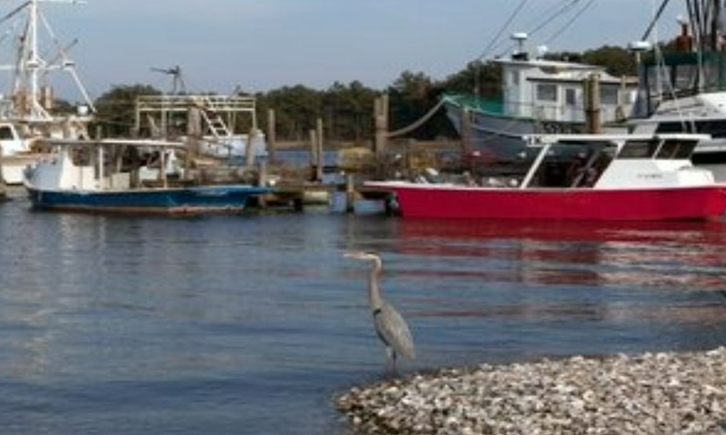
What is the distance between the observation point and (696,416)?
12363 millimetres

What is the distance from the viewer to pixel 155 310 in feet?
77.0

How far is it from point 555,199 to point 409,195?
188 inches

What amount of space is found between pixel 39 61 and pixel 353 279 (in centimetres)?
4473

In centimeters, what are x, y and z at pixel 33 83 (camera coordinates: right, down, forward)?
(-1530, -625, 6865)

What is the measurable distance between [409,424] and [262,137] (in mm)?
56666

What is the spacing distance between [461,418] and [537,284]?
43.9 ft

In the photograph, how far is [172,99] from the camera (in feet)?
224

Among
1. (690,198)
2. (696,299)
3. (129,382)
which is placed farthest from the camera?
(690,198)

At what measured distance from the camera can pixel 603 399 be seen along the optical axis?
42.8ft

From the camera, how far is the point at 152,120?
70.8 meters

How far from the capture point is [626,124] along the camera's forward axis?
5190cm

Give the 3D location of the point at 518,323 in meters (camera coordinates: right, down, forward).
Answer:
(2.17, 1.48, 20.85)

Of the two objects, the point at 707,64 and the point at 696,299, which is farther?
the point at 707,64

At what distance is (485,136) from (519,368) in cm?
4299

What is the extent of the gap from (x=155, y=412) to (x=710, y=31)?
41124 mm

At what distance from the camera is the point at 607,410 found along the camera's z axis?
12.6 m

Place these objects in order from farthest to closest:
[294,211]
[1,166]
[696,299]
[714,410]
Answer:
[1,166]
[294,211]
[696,299]
[714,410]

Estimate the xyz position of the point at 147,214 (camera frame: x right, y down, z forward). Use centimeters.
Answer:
(-676, -9, 4668)

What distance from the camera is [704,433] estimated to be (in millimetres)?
11803

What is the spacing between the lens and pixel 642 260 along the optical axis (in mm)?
30314

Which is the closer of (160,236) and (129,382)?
(129,382)
